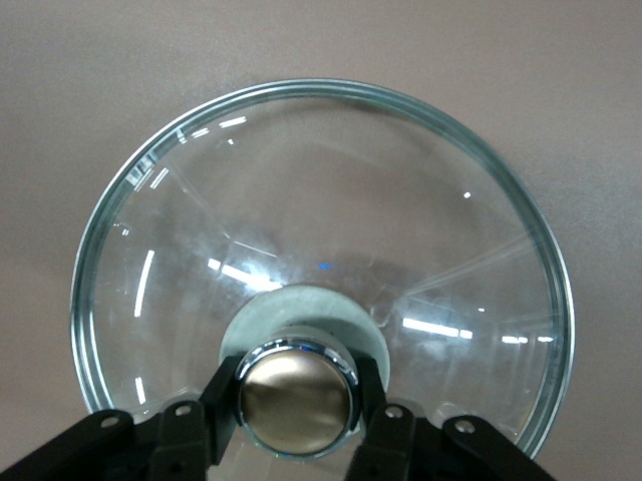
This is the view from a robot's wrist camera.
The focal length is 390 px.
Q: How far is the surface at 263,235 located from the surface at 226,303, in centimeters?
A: About 4.5 cm
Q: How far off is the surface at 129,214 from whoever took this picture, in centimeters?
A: About 20.6 cm
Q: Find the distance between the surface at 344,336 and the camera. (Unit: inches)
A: About 6.1 in
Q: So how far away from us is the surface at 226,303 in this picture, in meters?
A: About 0.224 m
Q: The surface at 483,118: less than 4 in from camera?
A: Nope
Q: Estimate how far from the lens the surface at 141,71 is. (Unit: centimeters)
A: About 21.3 cm
